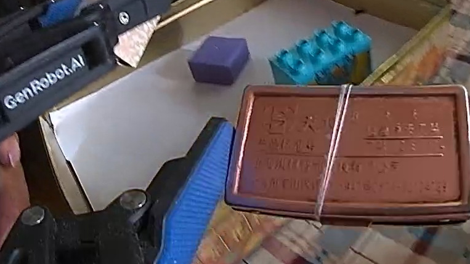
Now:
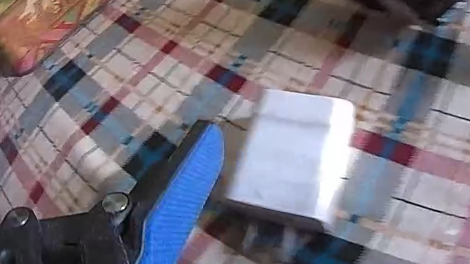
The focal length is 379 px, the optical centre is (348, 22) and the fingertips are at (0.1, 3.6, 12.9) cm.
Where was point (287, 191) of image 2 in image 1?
out of view
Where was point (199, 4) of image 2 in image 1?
[397, 255]
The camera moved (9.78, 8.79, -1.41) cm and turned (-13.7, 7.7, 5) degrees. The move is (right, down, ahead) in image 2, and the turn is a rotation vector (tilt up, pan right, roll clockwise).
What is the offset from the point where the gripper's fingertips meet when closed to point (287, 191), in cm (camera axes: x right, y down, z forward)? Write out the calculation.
In image 1: out of view, so can't triangulate
Depth by eye ~ 11.5 cm
Right of the camera ~ -2.0 cm
Down from the camera ~ 5.6 cm
Offset = (right, down, depth) - fingertips = (-2.0, 5.6, 11.5) - (0.1, 3.6, 12.9) = (-2.1, 2.0, -1.4) cm
Would the fingertips close on that exact spot? maybe
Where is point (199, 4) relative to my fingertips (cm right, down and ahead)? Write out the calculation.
In image 1: (397, 255)
Lens distortion: too large to triangulate
Depth by eye ~ 21.1 cm
Right of the camera ~ -8.8 cm
Down from the camera ~ -1.1 cm
Offset = (right, down, depth) - fingertips = (-8.8, -1.1, 21.1) - (0.1, 3.6, 12.9) = (-8.9, -4.7, 8.2) cm
Would the fingertips close on that exact spot? no
